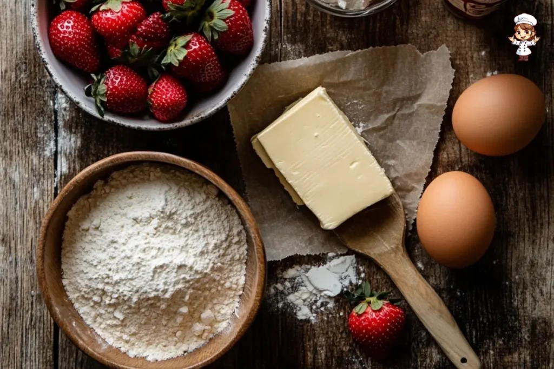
Give me the range from the camera to the butter block seen at [322, 160]. Measure in mm. Digits only. 537
Give me the range from the camera to the strawberry seen at [375, 321]. Measure in mm. Digits only. 534
Give me the range from the camera to the white flour seen at [155, 260]. Measure in mm. Digits only. 512
Give me the range from the camera to the parchment paper seen at [371, 106]. Measure in mm. Digits only. 555
